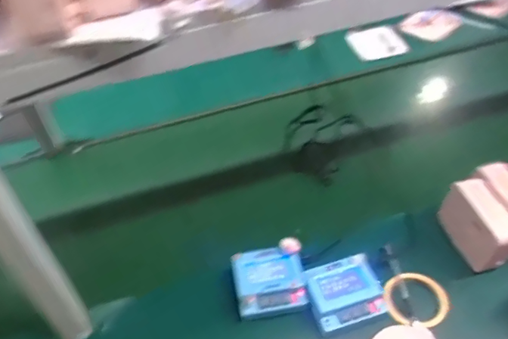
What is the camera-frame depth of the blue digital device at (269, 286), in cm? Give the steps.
Edges: (234, 286), (303, 274)
Real size parallel to the image plane ~ 11.0 cm
Size in pixels = sqrt((303 - 234)**2 + (286 - 274)**2) = 70 px
Focal length ~ 480 px
Depth = focal length * real size / size in pixels = 480 * 11.0 / 70 = 75.4 cm
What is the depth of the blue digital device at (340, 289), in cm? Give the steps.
Edges: (311, 307), (381, 283)
Real size parallel to the image plane ~ 11.4 cm
Size in pixels = sqrt((381 - 311)**2 + (307 - 283)**2) = 74 px
Depth = focal length * real size / size in pixels = 480 * 11.4 / 74 = 73.9 cm
